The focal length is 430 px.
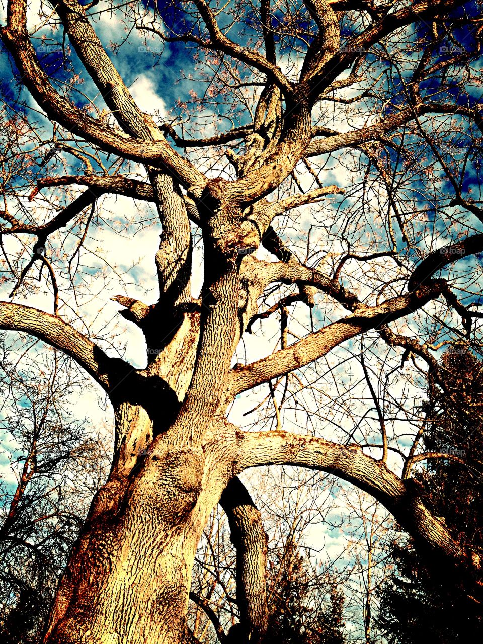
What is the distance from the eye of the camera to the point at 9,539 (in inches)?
255

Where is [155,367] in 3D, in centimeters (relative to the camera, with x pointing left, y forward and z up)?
(69, 345, -36)

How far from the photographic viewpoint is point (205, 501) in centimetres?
278

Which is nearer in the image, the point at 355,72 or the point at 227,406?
the point at 227,406

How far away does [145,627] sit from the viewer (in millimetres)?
2205

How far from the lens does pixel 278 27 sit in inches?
181

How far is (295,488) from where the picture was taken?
377 cm

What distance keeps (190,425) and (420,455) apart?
1.89 metres

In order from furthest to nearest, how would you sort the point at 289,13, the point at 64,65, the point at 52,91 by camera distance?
the point at 289,13 > the point at 64,65 > the point at 52,91

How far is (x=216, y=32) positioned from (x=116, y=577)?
13.7 ft

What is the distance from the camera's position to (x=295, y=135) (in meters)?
3.60

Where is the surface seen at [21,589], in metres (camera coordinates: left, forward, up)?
(3.27, 6.35, -3.99)

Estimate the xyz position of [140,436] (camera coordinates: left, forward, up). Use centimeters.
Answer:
(74, 311, -84)

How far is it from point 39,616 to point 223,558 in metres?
3.04

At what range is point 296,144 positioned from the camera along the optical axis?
11.9ft

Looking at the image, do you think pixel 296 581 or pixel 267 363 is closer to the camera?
pixel 267 363

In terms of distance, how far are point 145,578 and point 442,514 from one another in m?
7.05

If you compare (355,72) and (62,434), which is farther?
(62,434)

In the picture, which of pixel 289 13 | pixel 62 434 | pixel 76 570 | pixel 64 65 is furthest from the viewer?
pixel 62 434

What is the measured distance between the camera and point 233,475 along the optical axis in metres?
2.97

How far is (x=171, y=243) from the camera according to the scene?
4.01 metres

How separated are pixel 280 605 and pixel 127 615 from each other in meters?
5.15

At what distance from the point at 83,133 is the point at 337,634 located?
30.7 ft
